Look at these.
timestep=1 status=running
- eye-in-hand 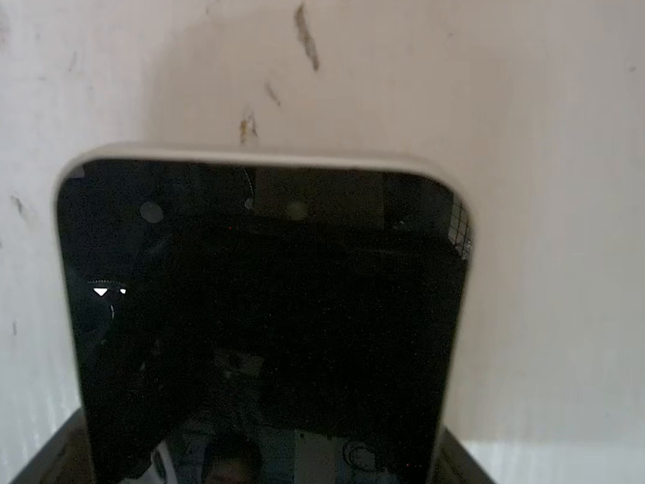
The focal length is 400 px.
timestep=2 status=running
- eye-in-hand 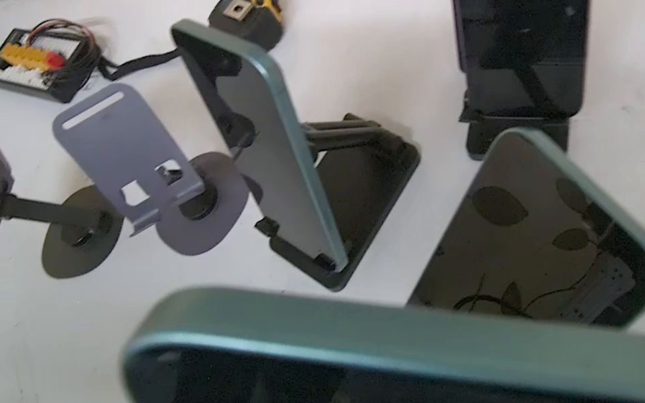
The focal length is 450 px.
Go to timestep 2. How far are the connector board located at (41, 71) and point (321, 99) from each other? Roughly 336 millimetres
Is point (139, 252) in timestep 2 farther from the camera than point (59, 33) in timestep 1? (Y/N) Y
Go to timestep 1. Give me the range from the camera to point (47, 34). Roughly 76 millimetres
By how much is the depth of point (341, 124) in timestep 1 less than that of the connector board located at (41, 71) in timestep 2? 469 millimetres
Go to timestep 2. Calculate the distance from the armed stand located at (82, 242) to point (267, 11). Roughly 247 millimetres
